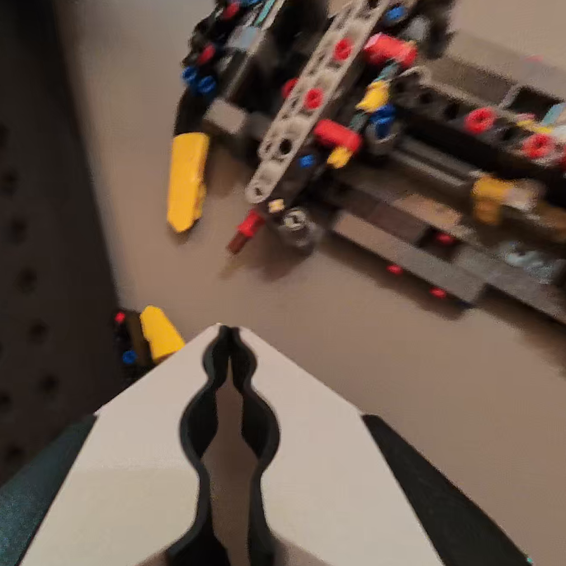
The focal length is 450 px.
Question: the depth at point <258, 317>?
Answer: From where the picture was taken, point <258, 317> is about 17.3cm away.

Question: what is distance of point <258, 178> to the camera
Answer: Seen from the camera, point <258, 178> lies at a depth of 15.8cm.

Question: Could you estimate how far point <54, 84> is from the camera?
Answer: In camera coordinates, point <54, 84> has a depth of 20.4cm.

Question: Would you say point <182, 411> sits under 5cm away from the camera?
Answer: no

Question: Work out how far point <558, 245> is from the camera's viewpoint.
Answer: The estimated depth of point <558, 245> from the camera is 15.4cm.

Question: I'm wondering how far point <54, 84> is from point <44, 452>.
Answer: Going straight from point <44, 452> to point <54, 84> covers 17.8cm.

